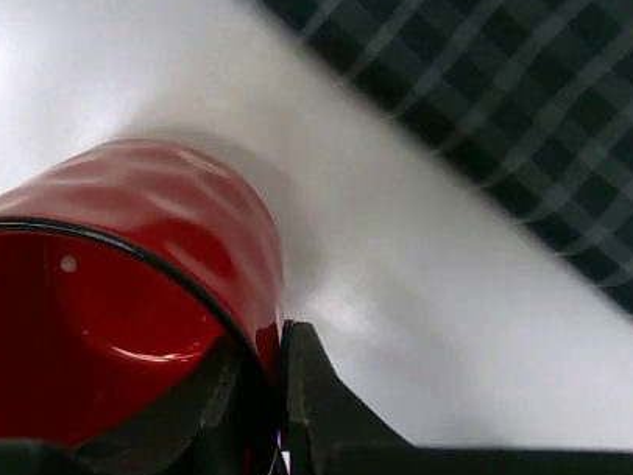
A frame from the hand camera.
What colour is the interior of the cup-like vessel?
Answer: The interior of the vessel is red.
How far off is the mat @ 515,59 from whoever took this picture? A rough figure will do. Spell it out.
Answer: Seven inches
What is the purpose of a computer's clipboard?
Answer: It temporarily holds copied or cut data so that it can be pasted elsewhere.
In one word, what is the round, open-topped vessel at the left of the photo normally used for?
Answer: Drinking
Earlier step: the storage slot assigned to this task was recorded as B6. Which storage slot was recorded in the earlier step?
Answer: Slot B6
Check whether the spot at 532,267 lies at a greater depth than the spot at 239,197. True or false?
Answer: True
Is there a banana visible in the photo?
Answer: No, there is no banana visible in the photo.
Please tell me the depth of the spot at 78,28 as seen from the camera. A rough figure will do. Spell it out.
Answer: Eight inches
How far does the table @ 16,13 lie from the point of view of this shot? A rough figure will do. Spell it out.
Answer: Seven inches
